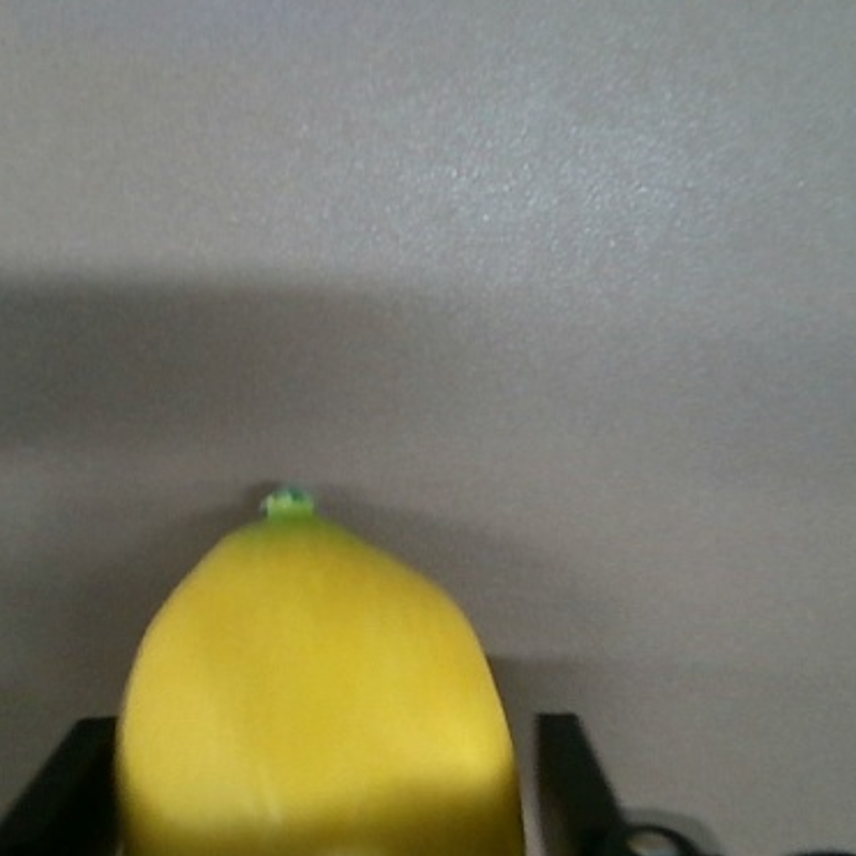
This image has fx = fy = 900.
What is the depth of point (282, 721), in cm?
11.7
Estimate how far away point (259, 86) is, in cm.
14.6
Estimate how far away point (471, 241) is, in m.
0.153
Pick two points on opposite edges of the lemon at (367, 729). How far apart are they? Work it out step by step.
True span ≈ 5.5 cm
Endpoints: (118, 729), (506, 729)
Span in pixels = 506 - 118 = 388 px
